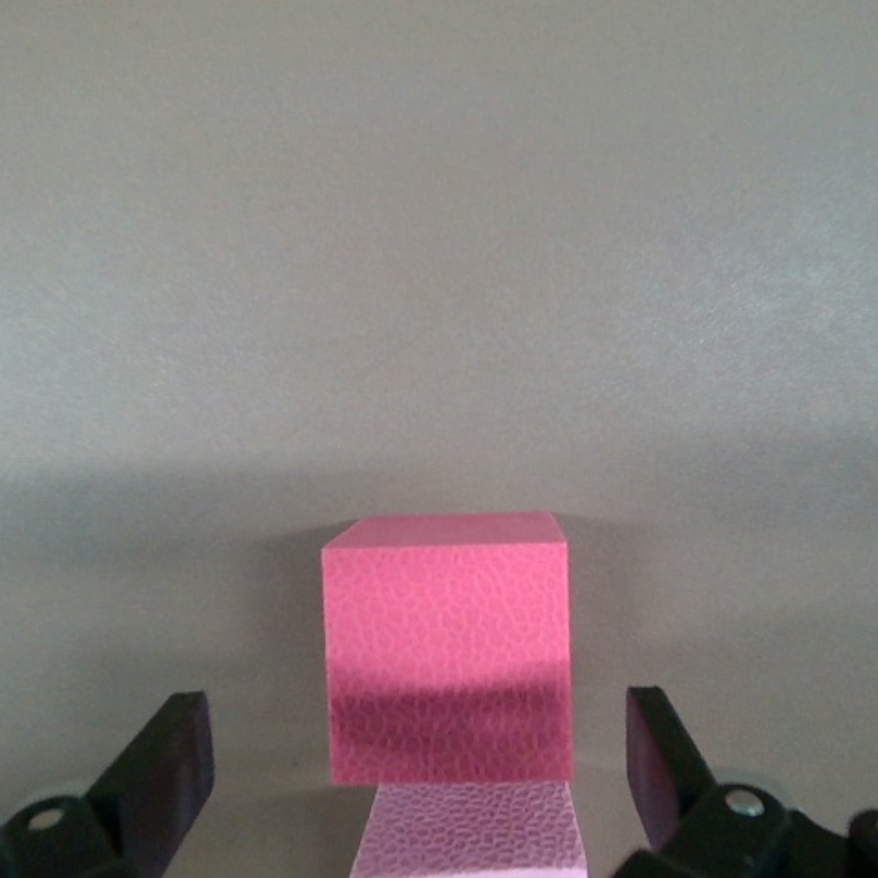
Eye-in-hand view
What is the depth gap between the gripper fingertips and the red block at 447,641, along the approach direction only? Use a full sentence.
Depth-wise, along the approach, the red block at 447,641 lies in front of the fingers by 0.6 centimeters.

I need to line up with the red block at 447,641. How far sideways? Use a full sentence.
The lateral shift required before the jaws line up with the red block at 447,641 is 0.6 centimeters right.

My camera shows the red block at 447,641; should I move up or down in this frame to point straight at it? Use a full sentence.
In the wrist camera image, pointing straight at the red block at 447,641 requires the gripper to move up.

